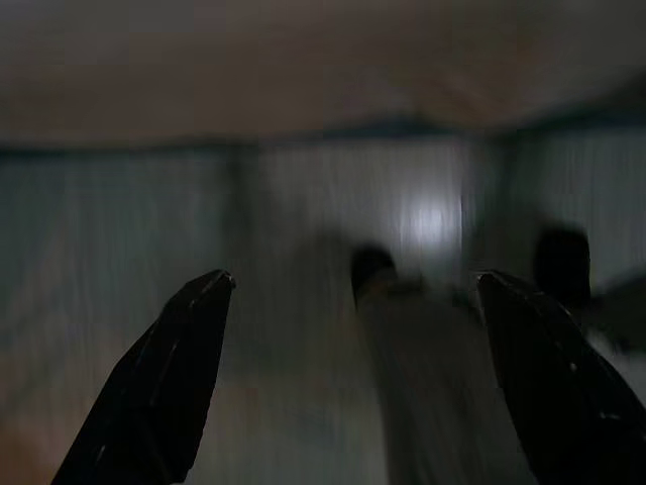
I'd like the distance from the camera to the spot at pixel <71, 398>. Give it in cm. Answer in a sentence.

I'd say 67.9 cm.

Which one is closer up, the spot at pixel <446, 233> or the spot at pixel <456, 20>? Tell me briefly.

The spot at pixel <456, 20>, by the look of it.

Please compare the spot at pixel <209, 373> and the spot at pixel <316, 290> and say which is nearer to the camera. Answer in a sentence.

The spot at pixel <209, 373> is nearer.

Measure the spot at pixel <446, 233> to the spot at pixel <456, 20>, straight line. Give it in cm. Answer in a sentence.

That's roughly 40.9 cm.

